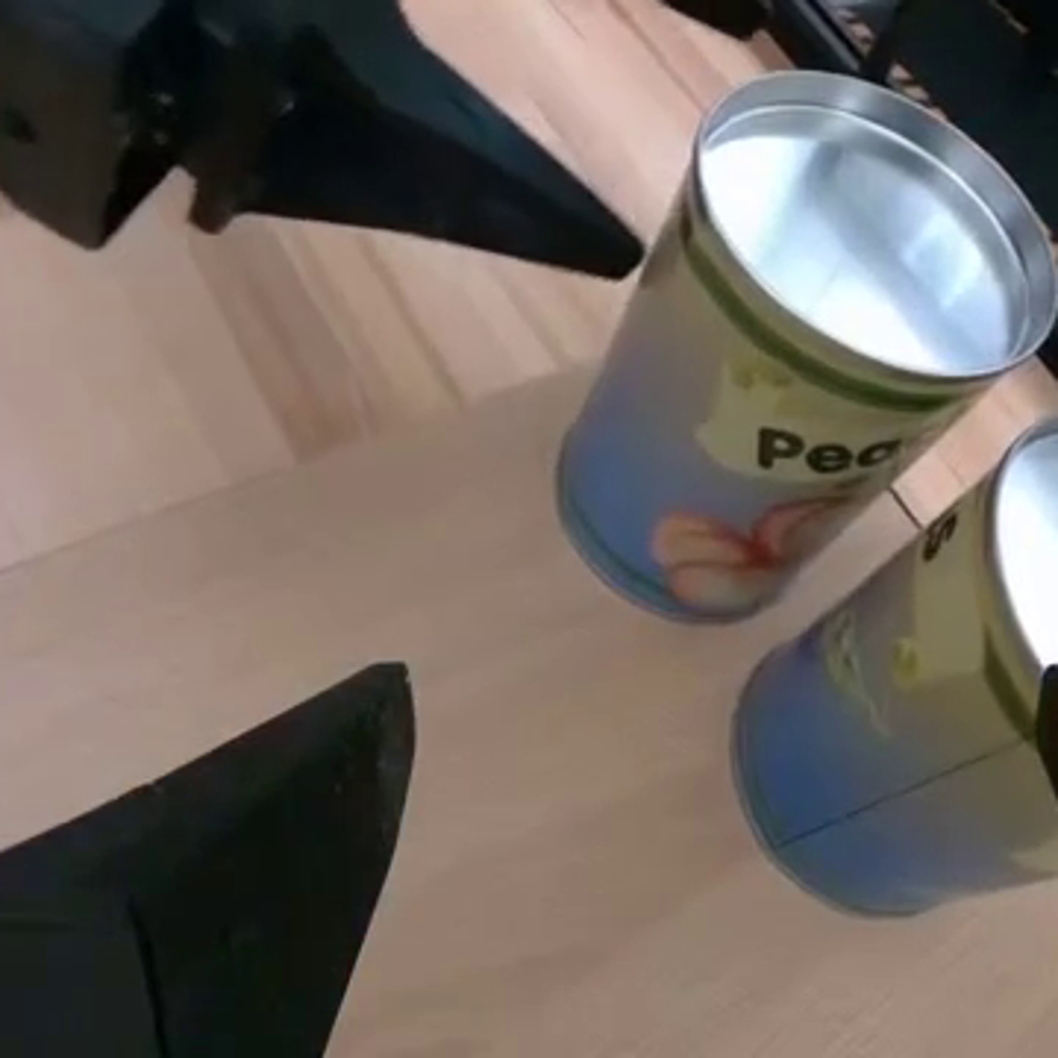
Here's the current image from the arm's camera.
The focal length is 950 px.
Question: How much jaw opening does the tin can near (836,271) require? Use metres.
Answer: roughly 0.060 meters

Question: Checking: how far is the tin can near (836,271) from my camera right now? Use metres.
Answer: The depth is 0.151 meters.

